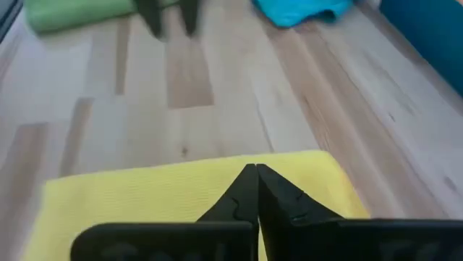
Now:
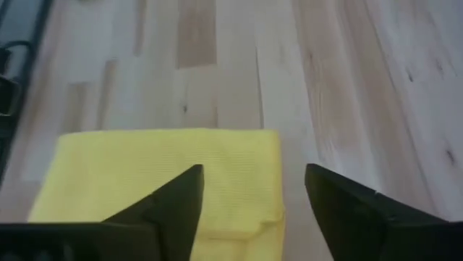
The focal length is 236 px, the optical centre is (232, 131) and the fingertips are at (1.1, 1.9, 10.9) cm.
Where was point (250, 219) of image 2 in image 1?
out of view
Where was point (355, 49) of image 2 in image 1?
[343, 96]
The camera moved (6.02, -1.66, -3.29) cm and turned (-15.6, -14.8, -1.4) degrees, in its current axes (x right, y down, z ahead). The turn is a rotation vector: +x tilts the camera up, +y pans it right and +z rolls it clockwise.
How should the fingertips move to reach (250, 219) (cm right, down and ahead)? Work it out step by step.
In image 1: out of view, so can't triangulate
Depth: about 17.5 cm
Right of the camera = (x - centre x) * depth / focal length = (250 - 232) * 17.5 / 236 = 1.3 cm
Down from the camera = (y - centre y) * depth / focal length = (219 - 131) * 17.5 / 236 = 6.5 cm
From the fingertips = (right, down, depth) - fingertips = (1.3, 6.5, 17.5) - (1.1, 1.9, 10.9) = (0.2, 4.6, 6.6) cm
Would closing now pinch that exact spot? no
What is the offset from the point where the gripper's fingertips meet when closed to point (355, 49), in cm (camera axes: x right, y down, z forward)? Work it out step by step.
In image 1: (343, 96)
Lens distortion: small
With the camera's turn undone = (343, 96) rotated by (15.6, 14.8, 1.4) degrees = (448, 16)
Disparity in x = 448 - 355 = 93 px
Pixels from centre = 448 - 232 = 216 px
Depth = (focal length * move right - pixels from centre * move ahead) / disparity = (236 * 6.02 - 216 * (-3.29)) / 93 = (1420.72 - (-710.64)) / 93 = 2131.36 / 93 = 22.9 cm
Right of the camera: about 12.1 cm
Down from the camera: about -8.0 cm
From the fingertips = (right, down, depth) - fingertips = (12.1, -8.0, 22.9) - (1.1, 1.9, 10.9) = (11.0, -9.9, 12.0) cm
Would closing now pinch that exact spot? no
